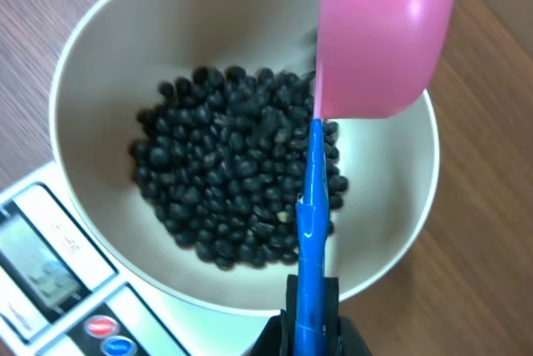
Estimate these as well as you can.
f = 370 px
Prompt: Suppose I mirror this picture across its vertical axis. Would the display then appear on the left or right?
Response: right

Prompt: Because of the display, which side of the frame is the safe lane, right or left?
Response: right

